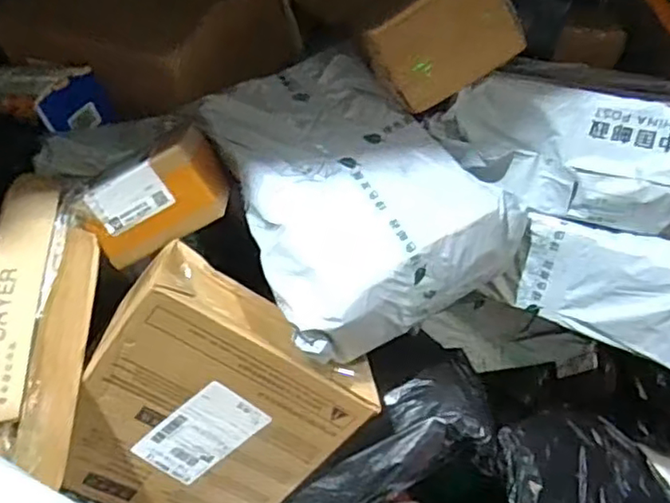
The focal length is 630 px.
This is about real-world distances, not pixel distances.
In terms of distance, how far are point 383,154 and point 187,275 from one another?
0.23 metres

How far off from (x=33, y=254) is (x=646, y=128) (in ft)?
1.93

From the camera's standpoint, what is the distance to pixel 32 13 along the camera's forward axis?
815mm

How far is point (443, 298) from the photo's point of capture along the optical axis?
641 mm

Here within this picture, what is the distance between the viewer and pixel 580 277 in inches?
26.26

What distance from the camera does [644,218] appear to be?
626 millimetres

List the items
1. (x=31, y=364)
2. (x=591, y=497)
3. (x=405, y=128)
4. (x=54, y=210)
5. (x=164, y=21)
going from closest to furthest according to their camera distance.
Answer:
1. (x=31, y=364)
2. (x=54, y=210)
3. (x=405, y=128)
4. (x=591, y=497)
5. (x=164, y=21)

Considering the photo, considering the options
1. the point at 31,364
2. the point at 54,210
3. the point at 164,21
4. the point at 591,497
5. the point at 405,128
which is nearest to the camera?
the point at 31,364

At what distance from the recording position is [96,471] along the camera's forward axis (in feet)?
2.08

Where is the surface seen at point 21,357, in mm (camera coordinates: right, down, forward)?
(-268, 90, 538)

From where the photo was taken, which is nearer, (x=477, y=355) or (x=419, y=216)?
(x=419, y=216)

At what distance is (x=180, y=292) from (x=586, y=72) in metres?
0.61

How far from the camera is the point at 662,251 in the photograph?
2.053 feet

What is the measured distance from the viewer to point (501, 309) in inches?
32.94

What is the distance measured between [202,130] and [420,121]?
0.23 metres

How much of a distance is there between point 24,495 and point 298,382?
245 millimetres

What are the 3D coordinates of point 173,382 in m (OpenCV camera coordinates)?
(-0.151, 0.123, 0.589)

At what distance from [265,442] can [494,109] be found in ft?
1.35

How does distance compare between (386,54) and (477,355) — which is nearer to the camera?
(386,54)

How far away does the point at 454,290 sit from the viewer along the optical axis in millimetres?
644

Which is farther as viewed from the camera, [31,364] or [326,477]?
[326,477]

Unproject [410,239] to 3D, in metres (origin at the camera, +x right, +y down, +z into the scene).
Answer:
(0.071, -0.011, 0.594)

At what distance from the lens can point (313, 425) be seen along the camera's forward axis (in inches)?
24.51
